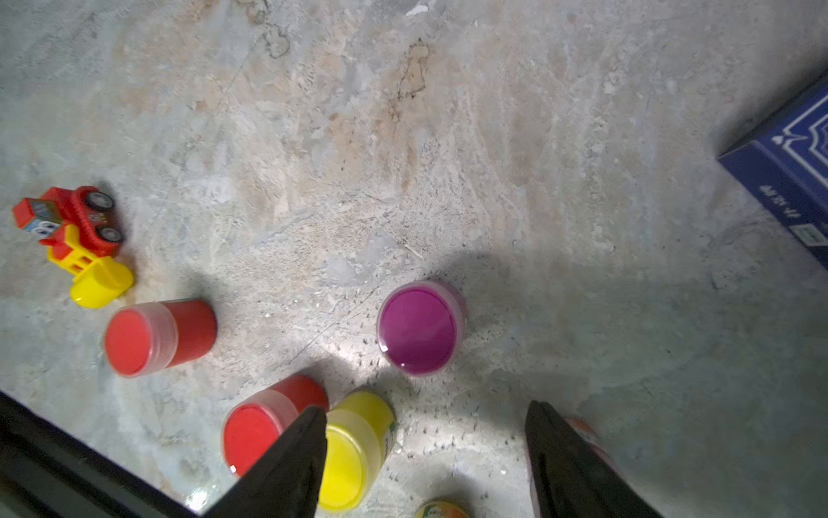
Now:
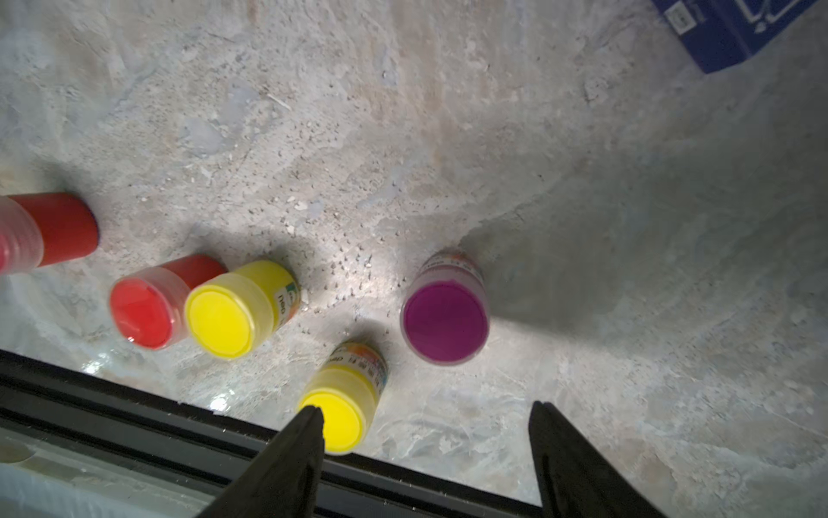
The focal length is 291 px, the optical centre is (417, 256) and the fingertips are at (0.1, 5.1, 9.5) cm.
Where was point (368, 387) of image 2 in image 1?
out of view
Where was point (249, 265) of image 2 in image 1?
[356, 397]
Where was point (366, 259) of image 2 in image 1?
[473, 408]
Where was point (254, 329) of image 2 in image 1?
[366, 481]
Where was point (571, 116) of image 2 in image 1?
[699, 300]
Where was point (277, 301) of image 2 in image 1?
[384, 446]
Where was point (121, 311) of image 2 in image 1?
[234, 439]
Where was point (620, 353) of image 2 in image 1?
out of view
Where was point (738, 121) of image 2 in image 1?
out of view
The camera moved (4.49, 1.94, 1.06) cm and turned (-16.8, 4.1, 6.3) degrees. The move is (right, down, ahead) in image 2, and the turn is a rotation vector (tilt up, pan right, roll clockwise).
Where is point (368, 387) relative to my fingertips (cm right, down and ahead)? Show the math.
In image 1: out of view, so can't triangulate
Depth: about 13.0 cm
Right of the camera: about -2.2 cm
Down from the camera: about 5.5 cm
From the fingertips = (right, down, depth) - fingertips = (-2.2, 5.5, 13.0) - (0.1, 5.1, 9.5) = (-2.3, 0.4, 3.5) cm
If I closed now, would that point be between the fingertips? no
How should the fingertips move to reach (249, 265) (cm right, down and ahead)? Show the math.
In image 1: (356, 397)
Lens distortion: small
With the camera's turn undone = (356, 397) rotated by (16.8, -4.1, -6.3) degrees = (351, 310)
Shift in x = 351 - 249 = 102 px
Pixels from centre = 351 - 417 = -66 px
Depth = (focal length * move right - pixels from centre * move ahead) / shift = (291 * 4.49 - (-66) * 1.06) / 102 = (1306.59 - (-69.96)) / 102 = 1376.55 / 102 = 13.5 cm
Right of the camera = (x - centre x) * depth / focal length = (249 - 417) * 13.5 / 291 = -7.8 cm
Down from the camera = (y - centre y) * depth / focal length = (265 - 256) * 13.5 / 291 = 0.4 cm
From the fingertips = (right, down, depth) - fingertips = (-7.8, 0.4, 13.5) - (0.1, 5.1, 9.5) = (-7.9, -4.7, 4.0) cm
If I closed now, would that point be between the fingertips? no
